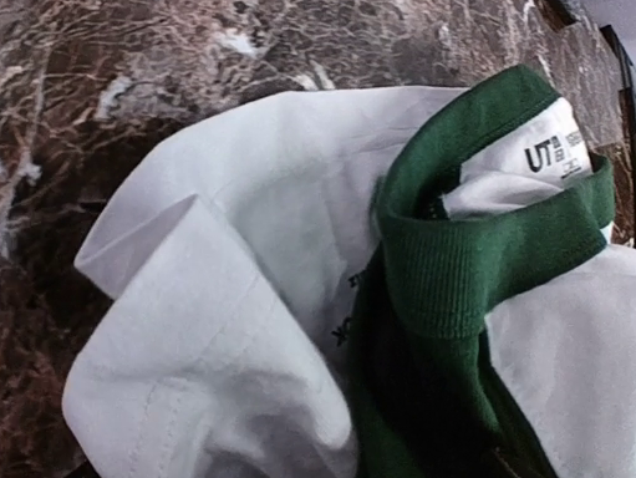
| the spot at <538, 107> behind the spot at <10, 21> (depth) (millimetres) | 68 |
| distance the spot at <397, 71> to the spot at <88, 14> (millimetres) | 121 |
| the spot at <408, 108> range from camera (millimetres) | 156 |
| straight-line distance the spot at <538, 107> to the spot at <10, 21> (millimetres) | 192 |
